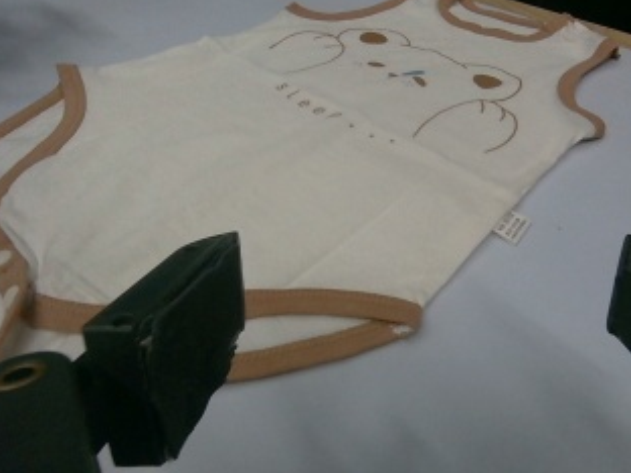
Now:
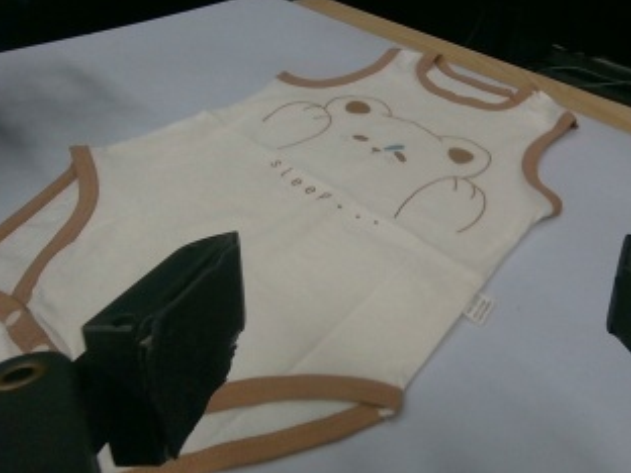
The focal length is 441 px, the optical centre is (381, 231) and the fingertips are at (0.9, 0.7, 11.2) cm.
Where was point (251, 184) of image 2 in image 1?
[253, 105]
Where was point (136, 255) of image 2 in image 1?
[121, 168]
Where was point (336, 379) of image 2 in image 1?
[344, 294]
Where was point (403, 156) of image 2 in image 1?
[423, 81]
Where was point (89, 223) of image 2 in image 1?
[73, 138]
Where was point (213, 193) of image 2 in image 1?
[210, 112]
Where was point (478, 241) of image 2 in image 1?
[510, 161]
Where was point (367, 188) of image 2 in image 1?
[382, 110]
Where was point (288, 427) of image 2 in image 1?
[284, 343]
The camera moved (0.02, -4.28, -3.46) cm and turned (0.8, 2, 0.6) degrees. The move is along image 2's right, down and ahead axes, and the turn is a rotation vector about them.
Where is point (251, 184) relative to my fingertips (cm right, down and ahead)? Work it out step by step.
In image 1: (253, 105)
Lens distortion: small
Without the rotation = (253, 105) rotated by (-0.8, -2, -0.6) degrees = (235, 112)
Disparity in y = 112 - 184 = -72 px
Pixels from centre = 112 - 231 = -119 px
Depth = (focal length × move down - pixels from centre × move ahead) / disparity = (441 × (-4.28) - (-119) × (-3.46)) / (-72) = (-1887.48 - 411.74) / (-72) = -2299.22 / (-72) = 31.9 cm
Right of the camera = (x - centre x) × depth / focal length = (251 - 381) × 31.9 / 441 = -9.4 cm
Down from the camera = (y - centre y) × depth / focal length = (184 - 231) × 31.9 / 441 = -3.4 cm
Offset = (right, down, depth) - fingertips = (-9.4, -3.4, 31.9) - (0.9, 0.7, 11.2) = (-10.3, -4.1, 20.7) cm
Would the fingertips close on that exact spot? no
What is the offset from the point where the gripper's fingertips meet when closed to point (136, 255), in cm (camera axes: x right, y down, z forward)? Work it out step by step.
In image 1: (121, 168)
Lens distortion: small
Without the rotation = (121, 168) rotated by (-0.8, -2, -0.6) degrees = (100, 176)
Disparity in y = 176 - 255 = -79 px
Pixels from centre = 176 - 231 = -55 px
Depth = (focal length × move down - pixels from centre × move ahead) / disparity = (441 × (-4.28) - (-55) × (-3.46)) / (-79) = (-1887.48 - 190.3) / (-79) = -2077.78 / (-79) = 26.3 cm
Right of the camera = (x - centre x) × depth / focal length = (136 - 381) × 26.3 / 441 = -14.6 cm
Down from the camera = (y - centre y) × depth / focal length = (255 - 231) × 26.3 / 441 = 1.4 cm
Offset = (right, down, depth) - fingertips = (-14.6, 1.4, 26.3) - (0.9, 0.7, 11.2) = (-15.5, 0.7, 15.1) cm
Would the fingertips close on that exact spot? no
